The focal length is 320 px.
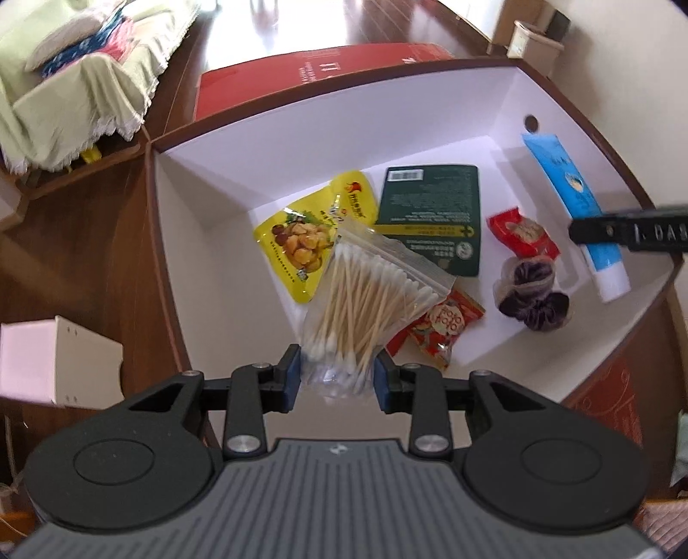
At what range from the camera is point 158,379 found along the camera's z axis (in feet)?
2.626

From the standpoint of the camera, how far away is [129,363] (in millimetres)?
813

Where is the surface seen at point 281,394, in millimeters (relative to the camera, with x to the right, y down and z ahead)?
(-18, 38, 96)

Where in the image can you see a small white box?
(55,360)

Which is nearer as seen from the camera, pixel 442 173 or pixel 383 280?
pixel 383 280

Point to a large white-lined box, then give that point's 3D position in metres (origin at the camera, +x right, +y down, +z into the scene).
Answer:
(302, 124), at (-0.026, -0.108, 0.212)

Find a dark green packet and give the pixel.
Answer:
(431,216)

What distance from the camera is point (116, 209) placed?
3.424 ft

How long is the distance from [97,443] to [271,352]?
0.180 meters

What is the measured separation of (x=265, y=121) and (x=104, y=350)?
2.871 ft

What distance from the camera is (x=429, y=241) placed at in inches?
9.46

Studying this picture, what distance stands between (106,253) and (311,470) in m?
1.254

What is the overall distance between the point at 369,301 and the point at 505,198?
22.5cm

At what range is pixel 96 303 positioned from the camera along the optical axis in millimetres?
887

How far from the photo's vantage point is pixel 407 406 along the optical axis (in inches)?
3.75

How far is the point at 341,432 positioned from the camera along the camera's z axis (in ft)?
0.663

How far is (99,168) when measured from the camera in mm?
1118

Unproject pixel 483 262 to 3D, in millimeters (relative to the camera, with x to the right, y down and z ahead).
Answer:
(125, -10, 254)

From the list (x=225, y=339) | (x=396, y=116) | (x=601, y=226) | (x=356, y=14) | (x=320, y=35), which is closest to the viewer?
(x=601, y=226)

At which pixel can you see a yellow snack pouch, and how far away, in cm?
(305, 241), 24.6 cm

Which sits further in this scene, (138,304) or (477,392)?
(138,304)
